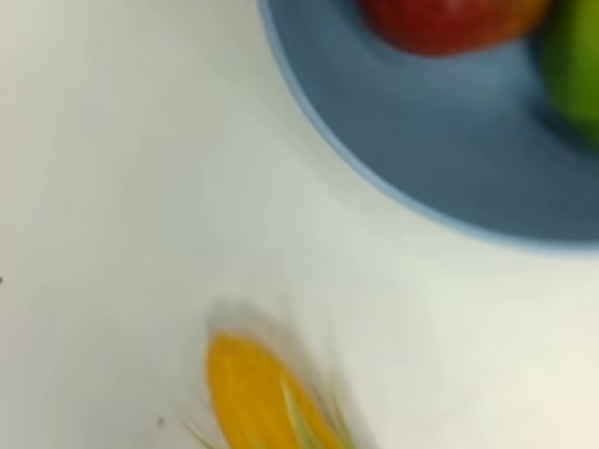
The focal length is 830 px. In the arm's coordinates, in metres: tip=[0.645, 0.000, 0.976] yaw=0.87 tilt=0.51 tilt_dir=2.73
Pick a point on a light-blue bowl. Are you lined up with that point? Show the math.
Light-blue bowl: at (458, 136)
Where the gripper would land: (353, 325)
Offset right in the picture ≈ 0.040 m
Offset up in the picture ≈ 0.072 m
Picture right, in the arm's axes = (cos(yaw), sin(yaw)) = (cos(0.87), sin(0.87)) = (0.645, 0.764)
Picture up, in the arm's axes = (-sin(yaw), cos(yaw)) = (-0.764, 0.645)
Move = offset right * picture right + offset up * picture up = 0.040 * (0.645, 0.764) + 0.072 * (-0.764, 0.645) = (-0.029, 0.077) m
Target = tip + move = (0.645, 0.000) + (-0.029, 0.077) = (0.616, 0.077) m
Distance to move = sqrt((-0.029)^2 + 0.077^2) = 0.082 m
Lined up (within 0.02 m)? 0.082 >= 0.02, so no
